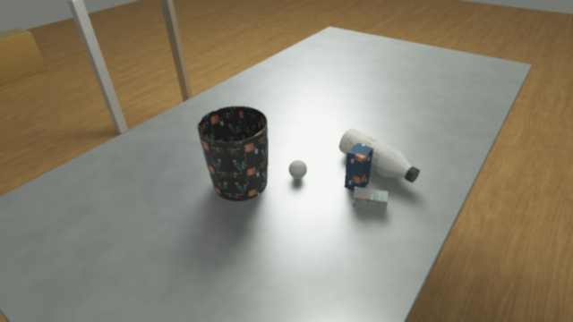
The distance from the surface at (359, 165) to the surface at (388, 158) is 77 millimeters.
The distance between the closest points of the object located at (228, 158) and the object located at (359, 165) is 147 millimeters.
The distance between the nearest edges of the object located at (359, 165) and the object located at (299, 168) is 78 millimeters.
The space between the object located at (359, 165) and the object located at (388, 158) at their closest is 23 millimeters.
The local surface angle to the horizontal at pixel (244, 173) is 86°.
